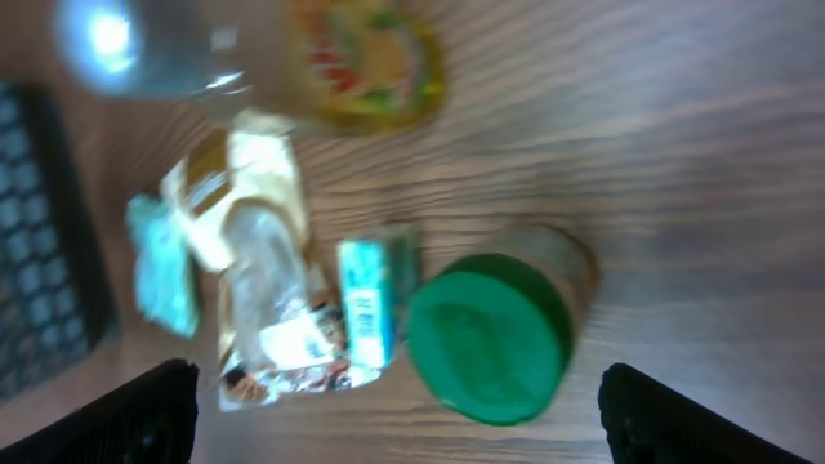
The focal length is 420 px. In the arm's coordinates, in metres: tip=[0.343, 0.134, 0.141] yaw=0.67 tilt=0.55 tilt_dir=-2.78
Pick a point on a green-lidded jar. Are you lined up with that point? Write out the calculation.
Green-lidded jar: at (496, 311)
Spot straight below the gripper: (508, 279)
Gap right in the image ≈ -0.002 m
Gap up in the image ≈ -0.011 m
Image right, in the arm's axes = (cos(yaw), sin(yaw)) = (cos(0.67), sin(0.67)) = (0.784, 0.621)
Image up, in the arm's axes = (-sin(yaw), cos(yaw)) = (-0.621, 0.784)
Move = gap right × image right + gap up × image up = -0.002 × (0.784, 0.621) + (-0.011) × (-0.621, 0.784) = (0.005, -0.010) m
New position = tip + move = (0.343, 0.134) + (0.005, -0.010) = (0.348, 0.124) m
Distance to move = √(0.005² + (-0.010)²) = 0.011 m
Lined up (within 0.02 m)? 0.011 < 0.02, so yes
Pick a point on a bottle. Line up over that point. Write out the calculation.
Bottle: at (325, 62)
Spot straight below the gripper: (508, 279)
Gap right in the image ≈ -0.067 m
Gap up in the image ≈ 0.077 m
Image right, in the arm's axes = (cos(yaw), sin(yaw)) = (cos(0.67), sin(0.67)) = (0.784, 0.621)
Image up, in the arm's axes = (-sin(yaw), cos(yaw)) = (-0.621, 0.784)
Move = gap right × image right + gap up × image up = -0.067 × (0.784, 0.621) + 0.077 × (-0.621, 0.784) = (-0.100, 0.019) m
New position = tip + move = (0.343, 0.134) + (-0.100, 0.019) = (0.243, 0.153) m
Distance to move = √((-0.100)² + 0.019²) = 0.102 m
Already lined up (within 0.02 m)? 0.102 ≥ 0.02, so no
